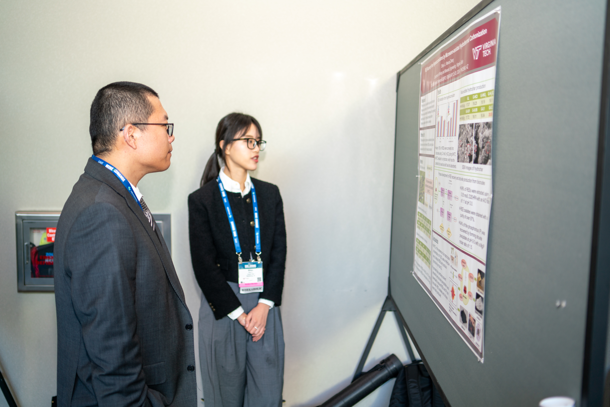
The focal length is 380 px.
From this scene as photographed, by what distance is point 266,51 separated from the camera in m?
2.28

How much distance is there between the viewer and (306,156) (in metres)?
2.37

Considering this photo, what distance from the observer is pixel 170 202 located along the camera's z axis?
2.38 m

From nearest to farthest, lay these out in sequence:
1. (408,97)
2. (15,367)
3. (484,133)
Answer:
(484,133) → (408,97) → (15,367)

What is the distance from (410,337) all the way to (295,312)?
32.7 inches

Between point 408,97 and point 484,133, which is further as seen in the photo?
point 408,97

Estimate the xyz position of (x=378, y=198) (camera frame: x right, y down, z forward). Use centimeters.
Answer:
(46, -3, 240)

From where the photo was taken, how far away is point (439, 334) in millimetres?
1399

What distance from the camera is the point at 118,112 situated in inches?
49.8

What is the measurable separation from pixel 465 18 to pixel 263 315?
1.59 m

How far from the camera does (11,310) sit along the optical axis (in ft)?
7.96

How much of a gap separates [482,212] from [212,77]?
1.79 m

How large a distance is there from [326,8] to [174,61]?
0.95m

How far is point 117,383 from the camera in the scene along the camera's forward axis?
1.07 metres

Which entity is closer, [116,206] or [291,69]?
[116,206]

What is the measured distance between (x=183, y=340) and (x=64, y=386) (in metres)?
0.37

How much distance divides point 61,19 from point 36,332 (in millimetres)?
1925

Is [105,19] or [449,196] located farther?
[105,19]

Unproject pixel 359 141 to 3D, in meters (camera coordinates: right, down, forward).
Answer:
(0.33, -0.38, 2.36)

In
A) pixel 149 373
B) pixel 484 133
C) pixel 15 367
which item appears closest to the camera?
pixel 484 133

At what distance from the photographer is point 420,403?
81.3 inches

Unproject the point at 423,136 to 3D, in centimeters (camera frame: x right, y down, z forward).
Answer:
(51, -29, 164)

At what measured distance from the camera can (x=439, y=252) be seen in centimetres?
139
